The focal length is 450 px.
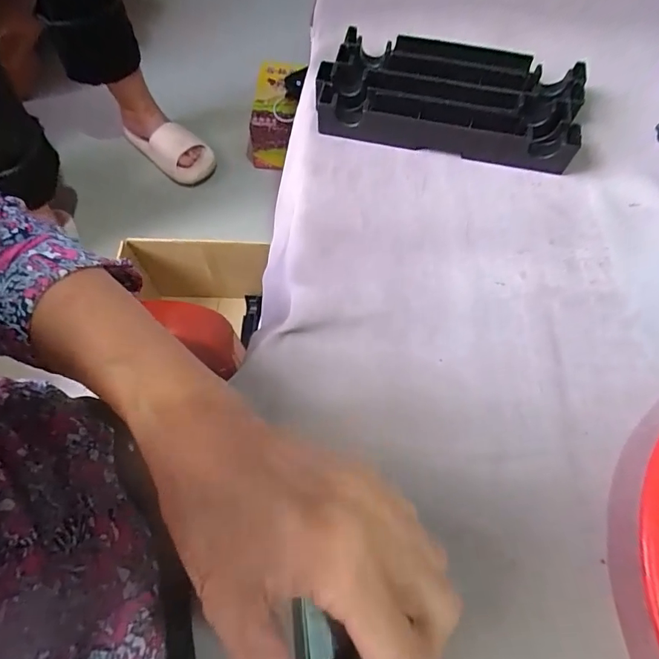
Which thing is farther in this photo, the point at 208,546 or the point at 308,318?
the point at 308,318

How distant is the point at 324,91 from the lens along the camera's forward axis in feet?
1.16

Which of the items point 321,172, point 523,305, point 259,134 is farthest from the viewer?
point 259,134

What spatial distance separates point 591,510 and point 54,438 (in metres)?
0.32

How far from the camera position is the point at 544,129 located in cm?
35.4

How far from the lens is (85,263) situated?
25.0cm

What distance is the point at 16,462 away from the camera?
253 mm

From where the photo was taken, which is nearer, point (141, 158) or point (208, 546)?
point (208, 546)

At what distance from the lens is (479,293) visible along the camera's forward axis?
314 millimetres

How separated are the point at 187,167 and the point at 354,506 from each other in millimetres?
997

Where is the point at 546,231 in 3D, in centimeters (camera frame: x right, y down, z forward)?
(16.0, -7.2, 33.6)

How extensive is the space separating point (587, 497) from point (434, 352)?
0.385 feet

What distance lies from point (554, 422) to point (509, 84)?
10.36 inches

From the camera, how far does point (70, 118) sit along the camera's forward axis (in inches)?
41.71

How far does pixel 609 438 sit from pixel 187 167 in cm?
97.4

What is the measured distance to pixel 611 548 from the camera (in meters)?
0.25

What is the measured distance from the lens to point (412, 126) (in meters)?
0.35

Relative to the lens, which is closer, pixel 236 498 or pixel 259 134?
pixel 236 498

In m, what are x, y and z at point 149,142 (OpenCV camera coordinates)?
(-0.396, -0.412, 1.001)

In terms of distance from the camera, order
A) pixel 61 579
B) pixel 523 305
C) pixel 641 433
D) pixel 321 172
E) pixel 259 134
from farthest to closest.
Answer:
pixel 259 134 > pixel 321 172 > pixel 523 305 > pixel 641 433 > pixel 61 579

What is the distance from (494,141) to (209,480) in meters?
0.32

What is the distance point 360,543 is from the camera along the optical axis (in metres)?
0.15

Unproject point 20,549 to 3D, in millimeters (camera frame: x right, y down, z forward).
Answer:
(-142, 101, 209)
